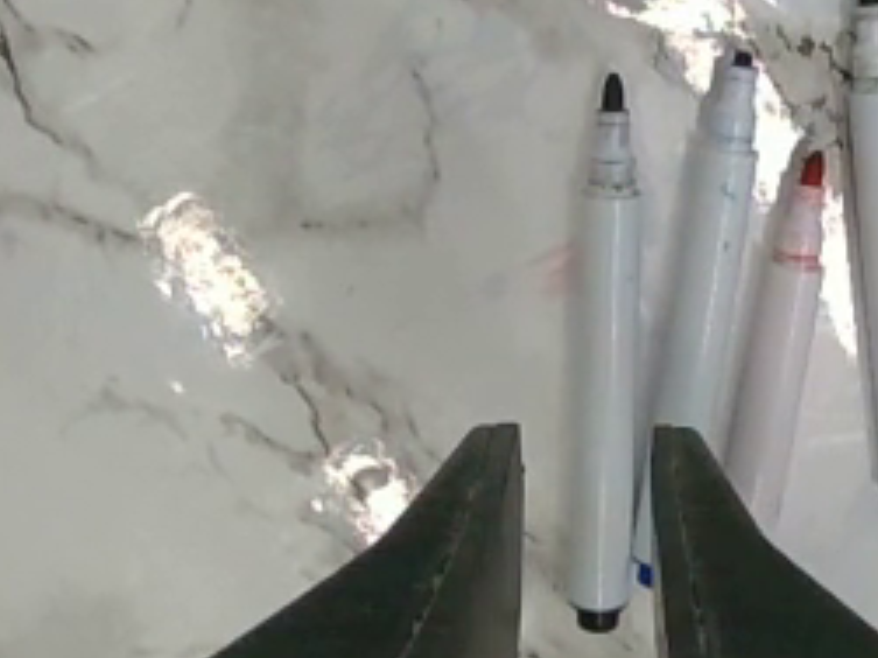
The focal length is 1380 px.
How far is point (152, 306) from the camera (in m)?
0.204
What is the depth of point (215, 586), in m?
0.217
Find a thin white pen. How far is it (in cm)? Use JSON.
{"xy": [606, 306], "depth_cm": 21.2}
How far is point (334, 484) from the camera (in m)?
0.215
